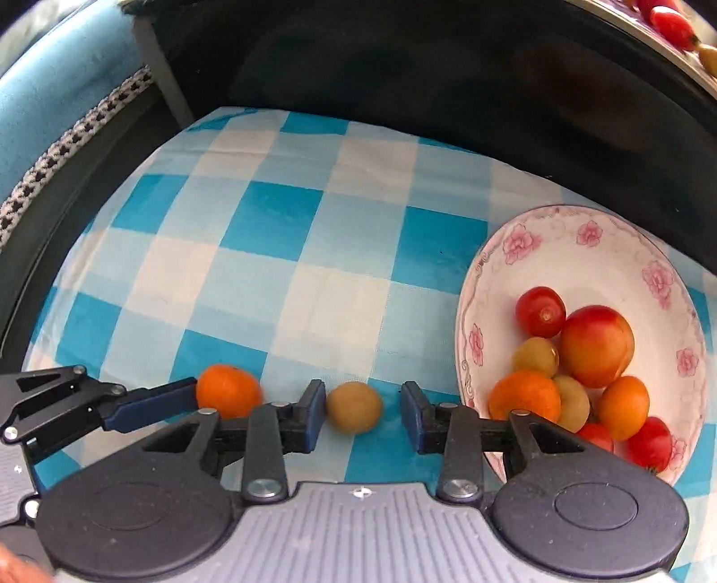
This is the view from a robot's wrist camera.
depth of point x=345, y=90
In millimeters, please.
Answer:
208 millimeters from the camera.
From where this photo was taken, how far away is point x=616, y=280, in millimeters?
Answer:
171 millimeters or so.
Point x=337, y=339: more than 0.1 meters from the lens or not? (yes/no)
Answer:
Yes
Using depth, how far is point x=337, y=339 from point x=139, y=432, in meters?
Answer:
Roughly 0.134 meters in a straight line.
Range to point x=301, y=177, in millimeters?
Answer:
Depth: 218 millimeters.
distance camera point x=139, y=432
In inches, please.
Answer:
Point x=139, y=432 sits about 6.2 inches away.
